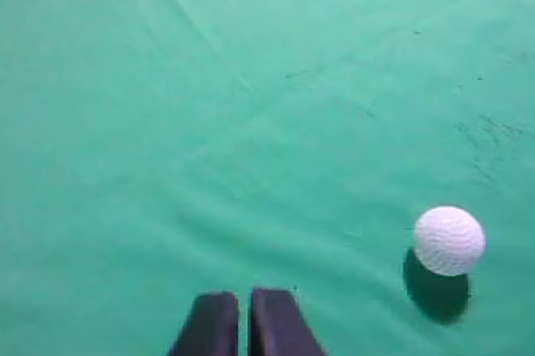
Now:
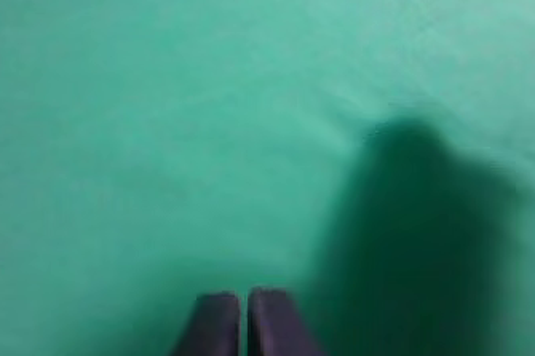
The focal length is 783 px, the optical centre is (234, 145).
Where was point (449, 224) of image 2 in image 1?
hidden
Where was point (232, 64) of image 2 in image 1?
[77, 171]
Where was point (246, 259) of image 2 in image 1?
out of view
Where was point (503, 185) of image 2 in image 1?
[329, 273]
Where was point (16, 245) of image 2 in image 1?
out of view
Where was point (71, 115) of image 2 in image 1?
out of view
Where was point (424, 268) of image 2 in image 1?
out of view
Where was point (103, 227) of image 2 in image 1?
out of view
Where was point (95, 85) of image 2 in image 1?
out of view
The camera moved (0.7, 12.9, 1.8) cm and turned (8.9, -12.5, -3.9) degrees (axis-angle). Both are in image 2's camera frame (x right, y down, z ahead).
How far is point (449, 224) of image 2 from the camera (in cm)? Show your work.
Match in image 1: hidden, so can't triangulate
Depth ≈ 38.8 cm
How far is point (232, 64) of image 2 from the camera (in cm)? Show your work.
Match in image 1: (77, 171)
Lens distortion: small
Corrected for the turn = (77, 171) rotated by (-8.9, 12.5, 3.9) degrees = (243, 288)
Parallax in y = 288 − 64 = 224 px
Pixels from centre = 288 − 145 = 143 px
Depth = (focal length × move down − pixels from centre × move ahead) ÷ parallax = (783 × 12.9 − 143 × 1.8) ÷ 224 = (10100.7 − 257.4) ÷ 224 = 9843.3 ÷ 224 = 43.9 cm
